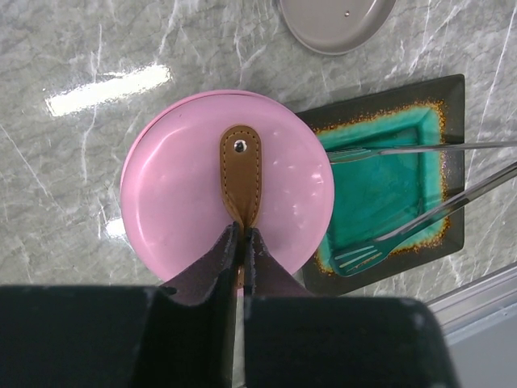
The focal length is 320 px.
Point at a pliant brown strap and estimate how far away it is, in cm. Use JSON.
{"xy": [241, 147], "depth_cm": 14.0}
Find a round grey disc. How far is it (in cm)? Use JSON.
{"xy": [333, 27], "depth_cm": 29.3}
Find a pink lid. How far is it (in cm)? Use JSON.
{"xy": [174, 214], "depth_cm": 14.6}
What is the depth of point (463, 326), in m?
0.464
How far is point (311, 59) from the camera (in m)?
0.298
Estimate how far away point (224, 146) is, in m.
0.139
